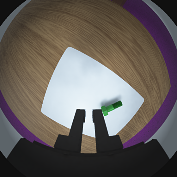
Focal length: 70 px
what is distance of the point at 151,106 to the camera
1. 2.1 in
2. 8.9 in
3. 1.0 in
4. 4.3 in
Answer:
2. 8.9 in
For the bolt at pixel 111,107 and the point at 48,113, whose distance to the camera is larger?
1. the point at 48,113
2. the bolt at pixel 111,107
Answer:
1. the point at 48,113
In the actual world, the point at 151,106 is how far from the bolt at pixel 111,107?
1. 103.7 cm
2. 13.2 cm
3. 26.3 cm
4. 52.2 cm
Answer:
3. 26.3 cm
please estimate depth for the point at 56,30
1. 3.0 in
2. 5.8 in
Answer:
2. 5.8 in
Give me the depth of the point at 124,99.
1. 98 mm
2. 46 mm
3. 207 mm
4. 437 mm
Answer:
3. 207 mm
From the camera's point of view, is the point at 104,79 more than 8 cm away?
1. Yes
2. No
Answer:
1. Yes
